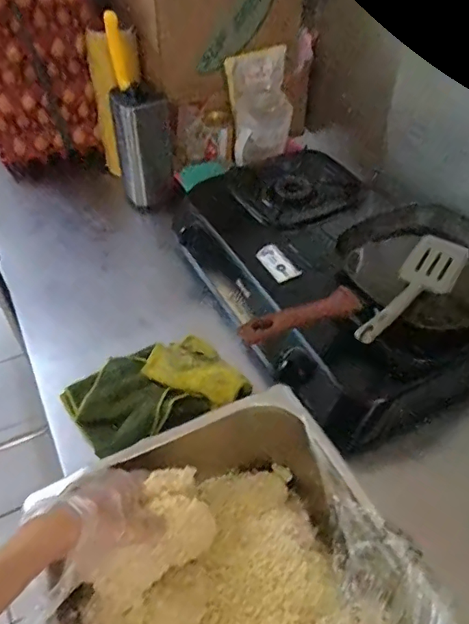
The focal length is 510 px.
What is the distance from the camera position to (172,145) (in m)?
1.119

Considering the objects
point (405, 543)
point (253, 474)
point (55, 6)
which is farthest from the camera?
point (55, 6)

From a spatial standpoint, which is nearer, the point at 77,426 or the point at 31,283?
the point at 77,426

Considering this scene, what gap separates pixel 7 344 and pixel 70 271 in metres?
1.338

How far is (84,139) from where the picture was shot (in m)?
1.286

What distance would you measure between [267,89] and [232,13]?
0.173 m

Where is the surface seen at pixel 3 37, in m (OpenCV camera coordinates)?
(-0.495, -0.588, 1.108)

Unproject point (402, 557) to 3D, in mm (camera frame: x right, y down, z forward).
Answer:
(161, 234, 485)

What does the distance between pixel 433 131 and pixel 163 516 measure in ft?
2.652

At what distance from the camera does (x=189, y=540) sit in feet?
1.745

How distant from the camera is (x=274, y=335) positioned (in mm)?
873

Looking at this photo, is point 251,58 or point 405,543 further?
point 251,58

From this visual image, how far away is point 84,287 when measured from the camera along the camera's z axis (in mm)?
1025

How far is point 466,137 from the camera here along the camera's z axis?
900 mm

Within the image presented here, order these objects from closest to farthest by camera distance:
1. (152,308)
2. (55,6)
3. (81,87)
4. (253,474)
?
1. (253,474)
2. (152,308)
3. (55,6)
4. (81,87)

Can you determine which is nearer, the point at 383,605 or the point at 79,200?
the point at 383,605

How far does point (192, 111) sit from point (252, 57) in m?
0.178

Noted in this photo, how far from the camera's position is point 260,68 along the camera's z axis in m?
1.110

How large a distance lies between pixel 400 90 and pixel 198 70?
42.4 cm

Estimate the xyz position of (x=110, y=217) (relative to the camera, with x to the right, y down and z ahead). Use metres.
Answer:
(-0.283, -0.216, 1.176)

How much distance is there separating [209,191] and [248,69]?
0.304 m

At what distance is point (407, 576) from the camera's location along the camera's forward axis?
47.7 cm

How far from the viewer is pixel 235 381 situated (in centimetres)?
76.8
